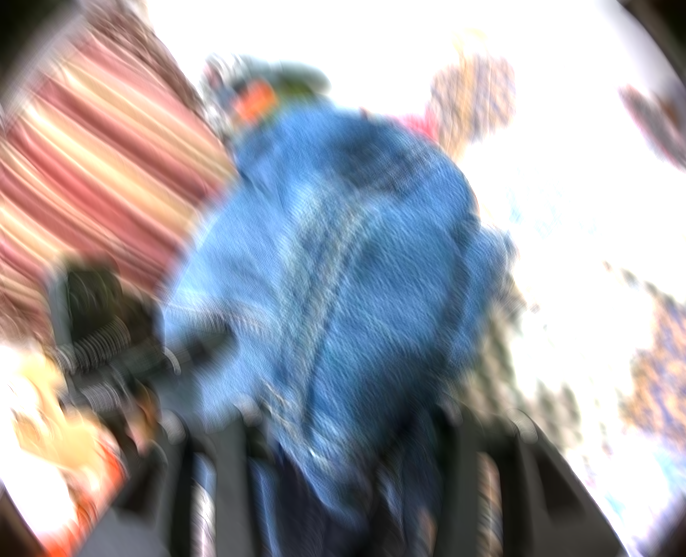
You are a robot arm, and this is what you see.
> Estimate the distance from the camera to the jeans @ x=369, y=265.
2.6 inches or so.
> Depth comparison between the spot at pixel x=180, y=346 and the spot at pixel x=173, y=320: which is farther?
The spot at pixel x=173, y=320 is farther.
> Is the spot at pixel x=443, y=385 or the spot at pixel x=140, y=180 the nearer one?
The spot at pixel x=443, y=385 is closest.
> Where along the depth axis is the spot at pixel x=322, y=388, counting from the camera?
Maybe 2.6 inches.
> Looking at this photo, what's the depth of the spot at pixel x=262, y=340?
About 5.3 inches.
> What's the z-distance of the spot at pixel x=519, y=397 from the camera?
Its depth is about 6.4 inches.
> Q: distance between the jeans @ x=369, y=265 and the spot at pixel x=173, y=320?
About 6.5 inches apart.
